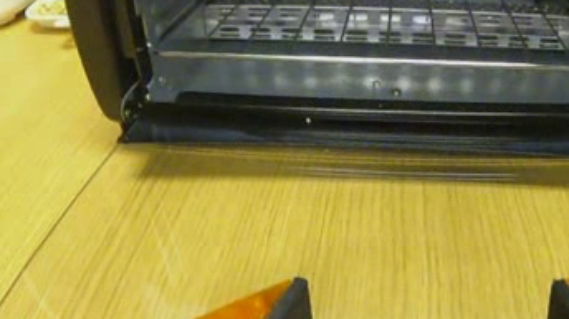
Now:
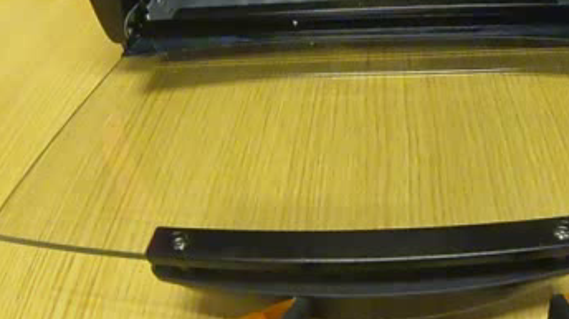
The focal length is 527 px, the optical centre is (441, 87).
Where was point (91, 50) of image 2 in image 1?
[87, 118]
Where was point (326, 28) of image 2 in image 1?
[341, 130]
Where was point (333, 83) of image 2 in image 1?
[345, 187]
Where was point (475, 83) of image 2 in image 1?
[499, 196]
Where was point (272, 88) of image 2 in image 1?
[279, 187]
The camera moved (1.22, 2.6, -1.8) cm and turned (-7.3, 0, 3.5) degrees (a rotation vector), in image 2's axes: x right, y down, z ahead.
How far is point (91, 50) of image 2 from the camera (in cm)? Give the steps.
Match in image 1: (87, 118)
Lens distortion: too large to triangulate
Depth by eye ~ 27.9 cm
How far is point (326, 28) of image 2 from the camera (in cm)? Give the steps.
Match in image 1: (341, 130)
Lens distortion: too large to triangulate
Depth by eye ~ 25.5 cm
